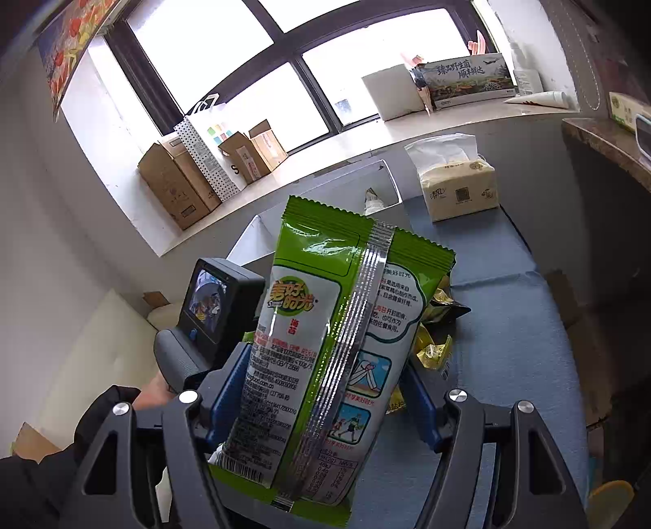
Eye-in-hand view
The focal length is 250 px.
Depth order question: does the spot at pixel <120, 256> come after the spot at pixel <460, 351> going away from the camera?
Yes
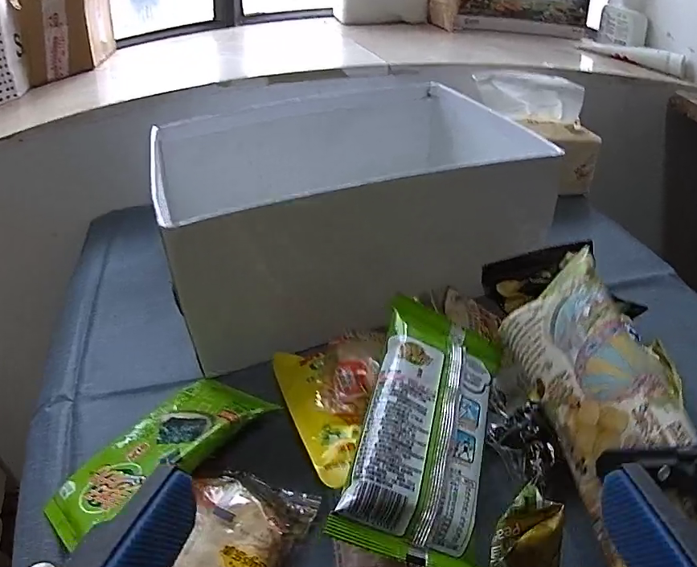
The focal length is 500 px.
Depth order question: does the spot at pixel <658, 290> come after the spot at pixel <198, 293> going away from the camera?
Yes
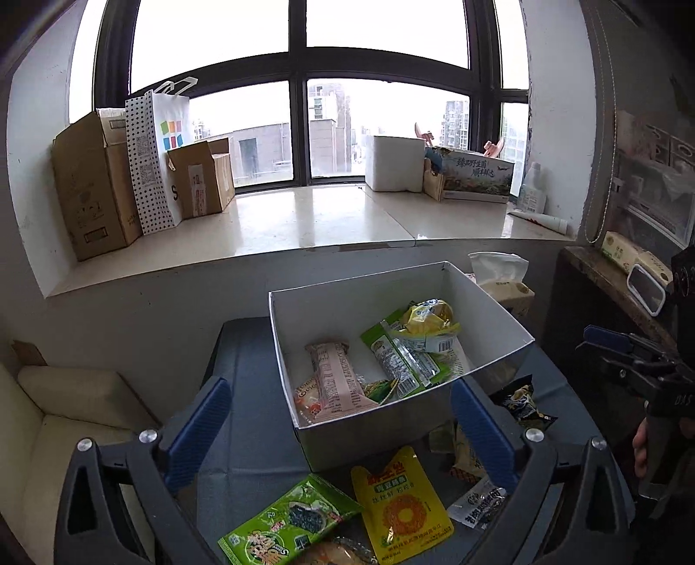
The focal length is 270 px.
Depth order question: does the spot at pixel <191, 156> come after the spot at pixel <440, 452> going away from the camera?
Yes
